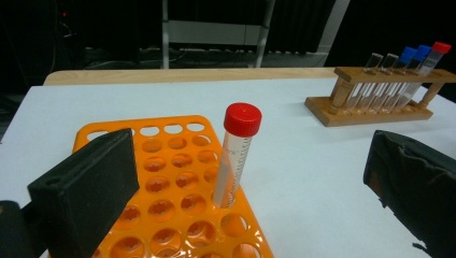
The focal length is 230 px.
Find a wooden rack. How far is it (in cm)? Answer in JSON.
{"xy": [325, 106], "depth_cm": 38.5}
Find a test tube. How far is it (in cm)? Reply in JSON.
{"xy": [242, 115], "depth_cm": 13.1}
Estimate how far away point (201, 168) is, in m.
0.195
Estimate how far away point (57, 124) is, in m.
0.282
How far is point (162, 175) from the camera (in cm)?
18.4
